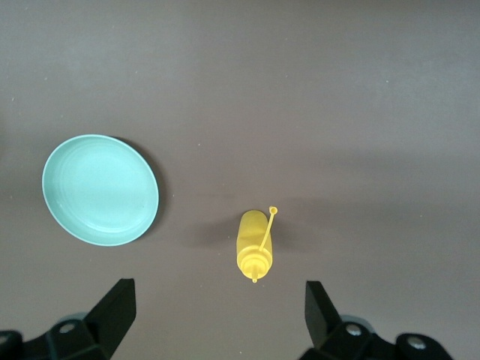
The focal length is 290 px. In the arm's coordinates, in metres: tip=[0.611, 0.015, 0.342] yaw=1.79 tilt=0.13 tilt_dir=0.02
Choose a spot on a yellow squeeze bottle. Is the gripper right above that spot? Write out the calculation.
Yellow squeeze bottle: pixel (253, 239)
Where the gripper would land: (238, 167)
Error right in the image ≈ 0.023 m
Error up in the image ≈ -0.083 m
Image right, in the arm's axes = (cos(yaw), sin(yaw)) = (cos(1.79), sin(1.79)) = (-0.217, 0.976)
Image up, in the arm's axes = (-sin(yaw), cos(yaw)) = (-0.976, -0.217)
Move = error right · image right + error up · image up = 0.023 · (-0.217, 0.976) + (-0.083) · (-0.976, -0.217) = (0.076, 0.040) m
Target = tip + move = (0.611, 0.015) + (0.076, 0.040) = (0.687, 0.055) m
Distance to move = √(0.076² + 0.040²) = 0.086 m
Lined up (within 0.02 m)? 0.086 ≥ 0.02, so no
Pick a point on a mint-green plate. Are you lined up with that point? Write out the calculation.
Mint-green plate: pixel (100, 189)
Where the gripper would land: (238, 167)
Error right in the image ≈ -0.242 m
Error up in the image ≈ -0.038 m
Image right, in the arm's axes = (cos(yaw), sin(yaw)) = (cos(1.79), sin(1.79)) = (-0.217, 0.976)
Image up, in the arm's axes = (-sin(yaw), cos(yaw)) = (-0.976, -0.217)
Move = error right · image right + error up · image up = -0.242 · (-0.217, 0.976) + (-0.038) · (-0.976, -0.217) = (0.090, -0.228) m
Target = tip + move = (0.611, 0.015) + (0.090, -0.228) = (0.701, -0.213) m
Distance to move = √(0.090² + (-0.228)²) = 0.245 m
Lined up (within 0.02 m)? 0.245 ≥ 0.02, so no
